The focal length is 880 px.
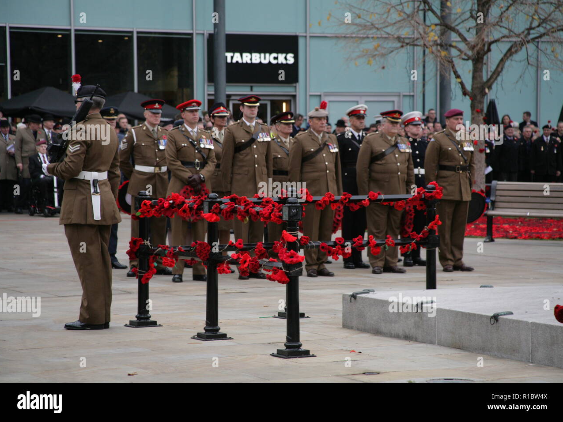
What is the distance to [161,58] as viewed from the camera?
27065 millimetres

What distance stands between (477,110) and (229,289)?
1137 centimetres

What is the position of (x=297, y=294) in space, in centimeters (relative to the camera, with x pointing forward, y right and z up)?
(657, 12, -62)

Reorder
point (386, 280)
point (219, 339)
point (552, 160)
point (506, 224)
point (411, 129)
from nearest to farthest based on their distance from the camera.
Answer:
point (219, 339) < point (386, 280) < point (411, 129) < point (506, 224) < point (552, 160)

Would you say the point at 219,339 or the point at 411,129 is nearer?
the point at 219,339

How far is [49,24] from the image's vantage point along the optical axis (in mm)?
25849

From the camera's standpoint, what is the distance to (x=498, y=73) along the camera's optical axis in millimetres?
19684

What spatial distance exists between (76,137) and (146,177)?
13.1ft

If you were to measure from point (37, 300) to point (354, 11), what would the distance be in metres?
18.7

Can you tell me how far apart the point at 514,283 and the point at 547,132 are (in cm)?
1494

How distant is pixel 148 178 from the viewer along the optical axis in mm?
11572

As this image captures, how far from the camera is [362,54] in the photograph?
68.5 feet

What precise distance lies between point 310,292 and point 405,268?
9.33 ft

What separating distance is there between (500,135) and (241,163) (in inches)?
561

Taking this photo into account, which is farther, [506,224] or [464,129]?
[506,224]

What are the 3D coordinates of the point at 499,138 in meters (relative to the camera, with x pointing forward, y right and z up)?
(24.00, 5.95, 1.97)

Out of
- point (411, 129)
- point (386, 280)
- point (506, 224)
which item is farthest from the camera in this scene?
point (506, 224)

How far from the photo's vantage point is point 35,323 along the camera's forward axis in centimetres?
785

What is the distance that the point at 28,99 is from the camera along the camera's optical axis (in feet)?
74.9

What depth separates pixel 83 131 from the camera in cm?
760

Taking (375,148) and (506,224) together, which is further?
(506,224)

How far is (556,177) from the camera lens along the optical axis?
24.7 metres

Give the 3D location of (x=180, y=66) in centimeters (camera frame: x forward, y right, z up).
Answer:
(2719, -311, 445)
